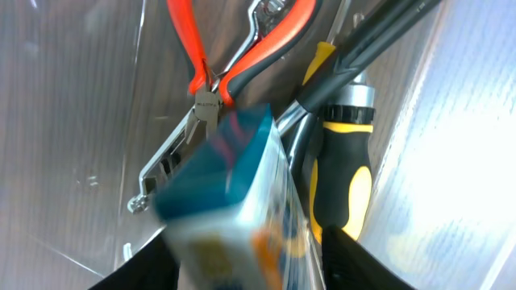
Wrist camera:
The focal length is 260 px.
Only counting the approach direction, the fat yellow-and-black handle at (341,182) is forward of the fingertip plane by 3 centimeters.
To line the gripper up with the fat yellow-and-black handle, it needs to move 4 centimeters right.
